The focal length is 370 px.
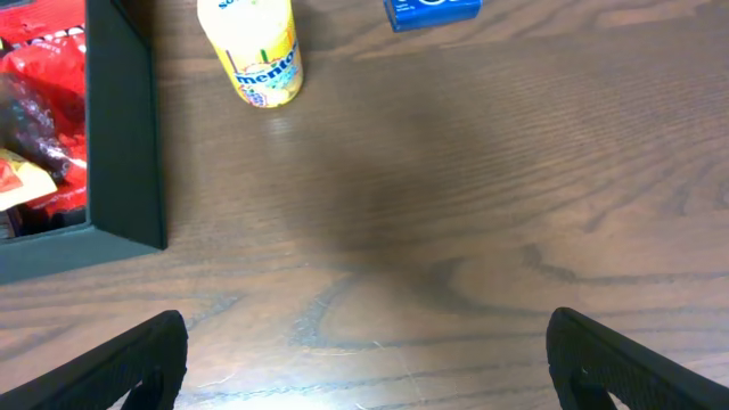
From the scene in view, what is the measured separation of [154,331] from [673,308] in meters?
0.328

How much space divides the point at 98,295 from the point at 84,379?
0.768 feet

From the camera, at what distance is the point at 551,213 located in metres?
0.280

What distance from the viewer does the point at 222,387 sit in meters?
0.240

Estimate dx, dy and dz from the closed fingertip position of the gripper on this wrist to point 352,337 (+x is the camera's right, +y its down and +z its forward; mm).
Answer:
(-6, 57, 157)

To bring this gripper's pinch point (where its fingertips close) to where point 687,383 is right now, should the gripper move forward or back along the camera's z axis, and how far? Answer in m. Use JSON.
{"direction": "back", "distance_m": 0.037}

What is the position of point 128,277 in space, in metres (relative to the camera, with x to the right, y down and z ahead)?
(-0.164, 0.052, 0.258)

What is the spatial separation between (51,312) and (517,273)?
0.326 metres

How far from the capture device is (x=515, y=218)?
0.912 feet

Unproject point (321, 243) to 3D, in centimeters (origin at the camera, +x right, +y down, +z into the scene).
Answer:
(-2.9, 2.9, 26.9)

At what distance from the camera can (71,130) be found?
23.6 centimetres

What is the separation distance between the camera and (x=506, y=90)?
309 millimetres

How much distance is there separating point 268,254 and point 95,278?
0.122 metres

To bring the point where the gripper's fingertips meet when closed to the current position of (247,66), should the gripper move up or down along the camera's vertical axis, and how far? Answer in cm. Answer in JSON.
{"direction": "up", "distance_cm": 12.5}

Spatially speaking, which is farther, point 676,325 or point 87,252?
point 676,325

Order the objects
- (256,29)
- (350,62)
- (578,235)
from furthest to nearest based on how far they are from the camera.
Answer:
(350,62) → (578,235) → (256,29)

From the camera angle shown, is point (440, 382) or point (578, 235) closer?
point (440, 382)

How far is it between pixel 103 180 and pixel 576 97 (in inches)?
13.85

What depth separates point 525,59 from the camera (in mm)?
318

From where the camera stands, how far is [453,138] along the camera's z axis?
29.6 cm

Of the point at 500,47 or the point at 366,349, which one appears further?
the point at 500,47

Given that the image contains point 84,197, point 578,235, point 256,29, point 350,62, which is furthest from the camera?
point 350,62

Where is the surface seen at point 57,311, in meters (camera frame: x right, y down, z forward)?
(-0.208, 0.074, 0.251)

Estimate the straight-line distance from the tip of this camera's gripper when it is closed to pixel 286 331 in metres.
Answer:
0.173

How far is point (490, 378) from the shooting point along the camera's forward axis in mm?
247

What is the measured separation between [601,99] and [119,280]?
0.403 m

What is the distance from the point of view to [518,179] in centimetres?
28.7
